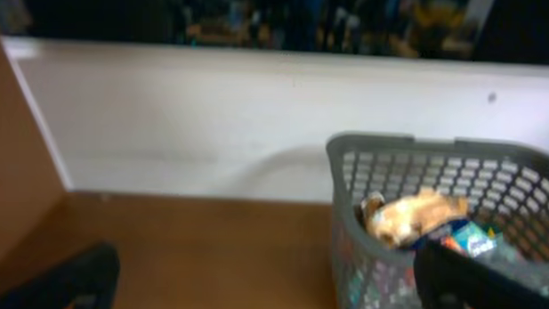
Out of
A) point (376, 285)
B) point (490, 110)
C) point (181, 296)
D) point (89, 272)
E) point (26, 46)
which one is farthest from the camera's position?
point (490, 110)

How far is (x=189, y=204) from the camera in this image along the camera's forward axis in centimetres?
77.5

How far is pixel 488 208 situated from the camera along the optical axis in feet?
2.06

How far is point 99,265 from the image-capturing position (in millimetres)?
84

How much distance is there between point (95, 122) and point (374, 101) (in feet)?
2.16

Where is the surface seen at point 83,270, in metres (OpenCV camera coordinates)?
(-0.051, 0.031, 0.077)

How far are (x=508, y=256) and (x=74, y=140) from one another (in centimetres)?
96.6

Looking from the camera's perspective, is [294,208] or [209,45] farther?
[294,208]

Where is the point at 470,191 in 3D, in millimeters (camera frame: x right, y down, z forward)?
(415, 77, 605)

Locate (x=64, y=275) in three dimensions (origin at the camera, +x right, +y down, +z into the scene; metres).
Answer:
(-0.052, 0.030, 0.071)

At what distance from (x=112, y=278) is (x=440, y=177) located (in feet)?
2.09

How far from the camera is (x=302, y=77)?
626 millimetres

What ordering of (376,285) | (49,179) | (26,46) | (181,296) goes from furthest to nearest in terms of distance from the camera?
(49,179), (26,46), (181,296), (376,285)

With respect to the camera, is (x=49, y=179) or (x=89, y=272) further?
(x=49, y=179)

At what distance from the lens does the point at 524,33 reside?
0.62m

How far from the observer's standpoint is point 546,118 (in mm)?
665

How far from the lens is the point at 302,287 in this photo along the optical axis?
585 mm

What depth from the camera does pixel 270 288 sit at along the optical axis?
1.903 ft

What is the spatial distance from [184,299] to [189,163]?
0.33 metres

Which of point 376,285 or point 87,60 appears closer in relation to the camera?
point 376,285

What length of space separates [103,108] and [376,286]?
67.3 centimetres

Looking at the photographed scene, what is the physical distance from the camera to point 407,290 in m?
0.38

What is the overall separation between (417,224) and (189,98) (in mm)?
542
